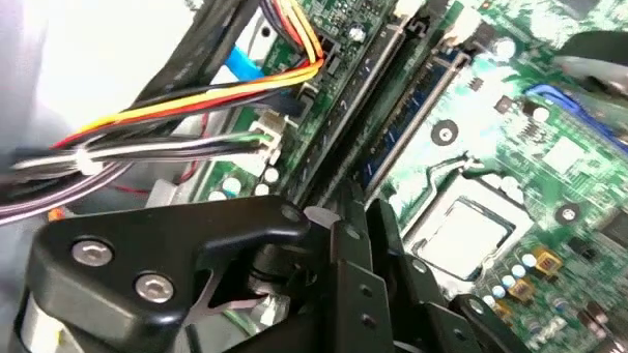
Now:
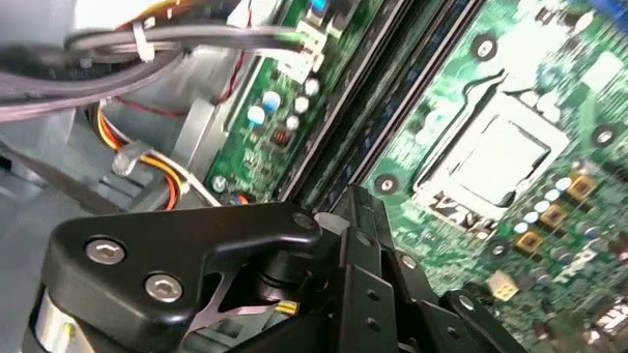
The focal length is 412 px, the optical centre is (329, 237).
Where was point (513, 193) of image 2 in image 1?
[480, 268]
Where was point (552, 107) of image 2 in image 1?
[515, 187]
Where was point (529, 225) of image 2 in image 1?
[497, 299]
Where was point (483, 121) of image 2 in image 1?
[447, 201]
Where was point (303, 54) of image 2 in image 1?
[257, 152]
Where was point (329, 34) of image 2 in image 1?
[287, 124]
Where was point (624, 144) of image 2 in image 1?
[589, 221]
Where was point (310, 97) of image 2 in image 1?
[270, 184]
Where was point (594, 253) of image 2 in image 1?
[564, 321]
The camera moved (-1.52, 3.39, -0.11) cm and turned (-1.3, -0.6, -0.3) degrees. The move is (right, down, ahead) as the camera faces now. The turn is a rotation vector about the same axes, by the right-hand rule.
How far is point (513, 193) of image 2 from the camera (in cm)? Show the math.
In image 1: (480, 268)
Lens distortion: small
With the camera's turn undone = (480, 268) rotated by (1.3, 0.6, 0.3) degrees = (485, 260)
Parallax in y = 260 - 193 = 67 px
Pixels from centre = 260 - 237 = 23 px
Depth = (focal length * move down - pixels from centre * move ahead) / parallax = (412 * 3.39 - 23 * (-0.11)) / 67 = (1396.68 - (-2.53)) / 67 = 1399.21 / 67 = 20.9 cm
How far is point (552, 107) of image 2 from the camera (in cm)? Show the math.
In image 1: (515, 187)
Lens distortion: small
With the camera's turn undone = (515, 187) rotated by (1.3, 0.6, 0.3) degrees = (521, 178)
Parallax in y = 178 - 107 = 71 px
Pixels from centre = 178 - 237 = -59 px
Depth = (focal length * move down - pixels from centre * move ahead) / parallax = (412 * 3.39 - (-59) * (-0.11)) / 71 = (1396.68 - 6.49) / 71 = 1390.19 / 71 = 19.6 cm
